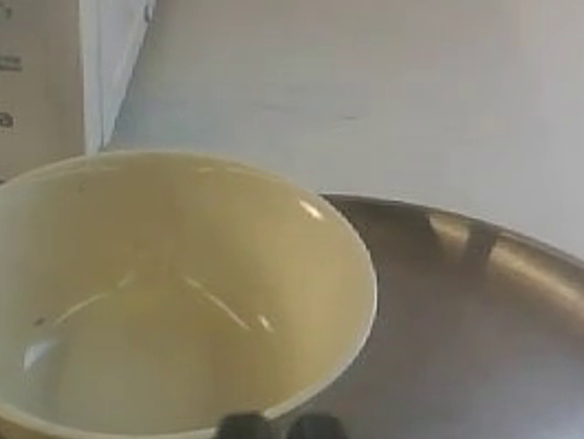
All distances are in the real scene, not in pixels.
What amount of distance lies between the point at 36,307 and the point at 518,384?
147mm

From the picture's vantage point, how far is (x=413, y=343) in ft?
1.113

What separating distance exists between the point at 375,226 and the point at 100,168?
0.102 m

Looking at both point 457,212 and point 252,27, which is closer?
point 457,212

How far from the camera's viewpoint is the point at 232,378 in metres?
0.323

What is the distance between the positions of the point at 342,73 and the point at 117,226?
0.646 feet

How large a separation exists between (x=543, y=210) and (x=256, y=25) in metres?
0.192

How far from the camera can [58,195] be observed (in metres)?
0.330

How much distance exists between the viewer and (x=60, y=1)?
35.2 centimetres

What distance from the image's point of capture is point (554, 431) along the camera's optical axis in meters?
0.314

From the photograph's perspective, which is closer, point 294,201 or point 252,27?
point 294,201

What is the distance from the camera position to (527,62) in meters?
0.533

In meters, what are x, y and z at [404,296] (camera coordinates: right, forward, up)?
(0.037, 0.358, -0.025)

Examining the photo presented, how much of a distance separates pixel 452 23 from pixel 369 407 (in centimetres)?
30.2

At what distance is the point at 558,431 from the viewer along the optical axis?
0.315 metres

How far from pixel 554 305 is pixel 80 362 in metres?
0.153

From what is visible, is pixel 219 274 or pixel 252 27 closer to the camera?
pixel 219 274

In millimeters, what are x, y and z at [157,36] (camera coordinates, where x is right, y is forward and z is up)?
(-65, 526, 89)

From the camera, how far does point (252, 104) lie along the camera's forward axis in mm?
476

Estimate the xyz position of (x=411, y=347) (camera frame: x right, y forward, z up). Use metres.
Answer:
(0.037, 0.337, -0.040)

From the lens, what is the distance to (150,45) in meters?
0.517
